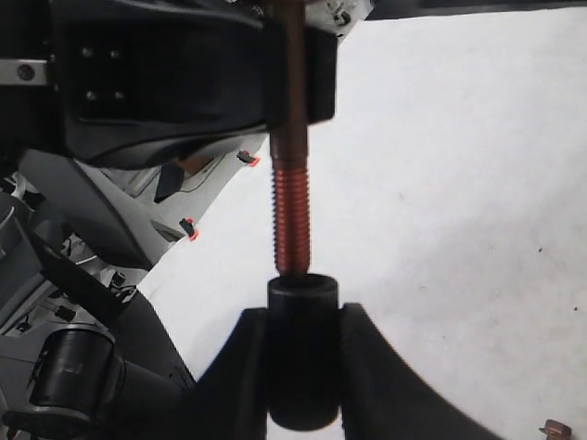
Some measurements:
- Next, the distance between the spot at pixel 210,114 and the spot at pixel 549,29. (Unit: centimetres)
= 53.8
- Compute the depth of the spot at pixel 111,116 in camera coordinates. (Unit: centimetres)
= 14.4
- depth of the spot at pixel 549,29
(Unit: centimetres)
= 52.0
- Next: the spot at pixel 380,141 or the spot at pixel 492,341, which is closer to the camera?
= spot at pixel 492,341
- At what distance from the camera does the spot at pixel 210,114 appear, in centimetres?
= 13.2
